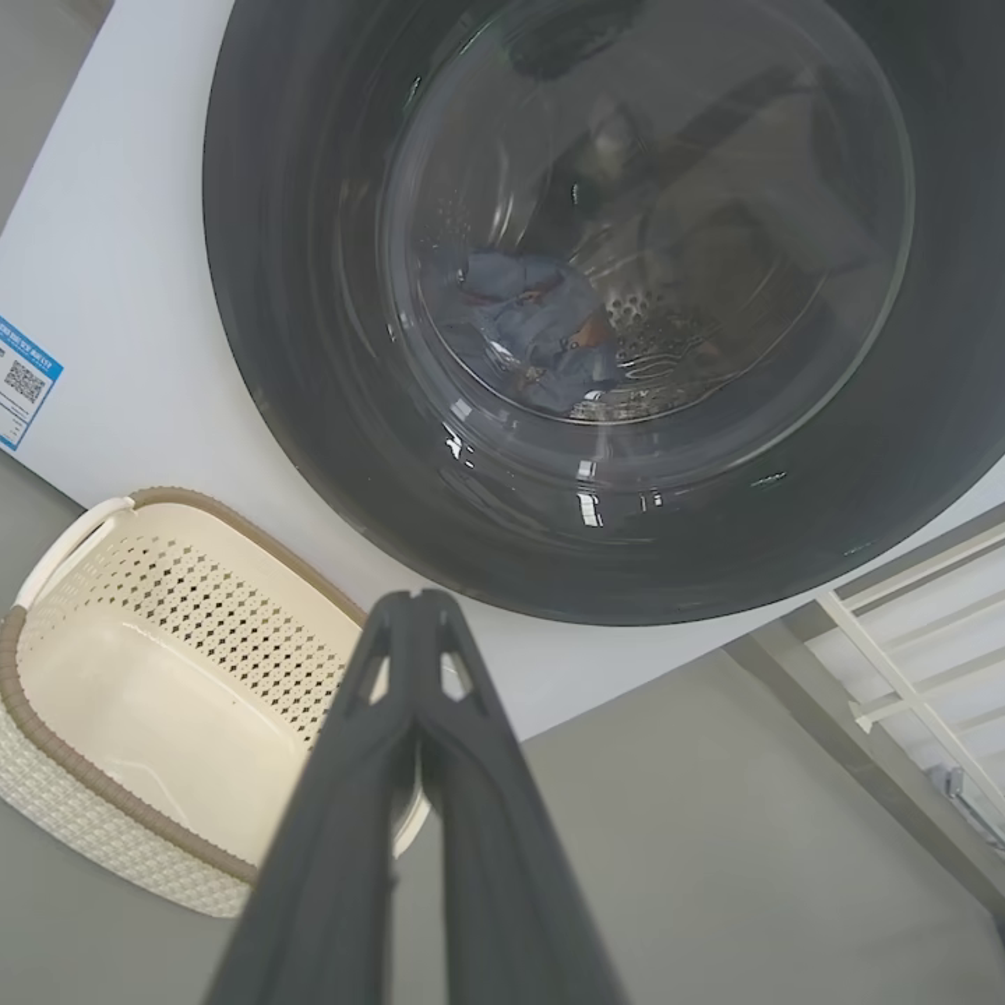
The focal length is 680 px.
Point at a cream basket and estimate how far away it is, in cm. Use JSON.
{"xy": [177, 633], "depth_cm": 53.9}
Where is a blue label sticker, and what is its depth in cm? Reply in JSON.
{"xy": [4, 374], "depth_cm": 48.3}
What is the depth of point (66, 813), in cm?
35.0
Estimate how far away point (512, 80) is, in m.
0.359
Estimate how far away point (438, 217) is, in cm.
40.6
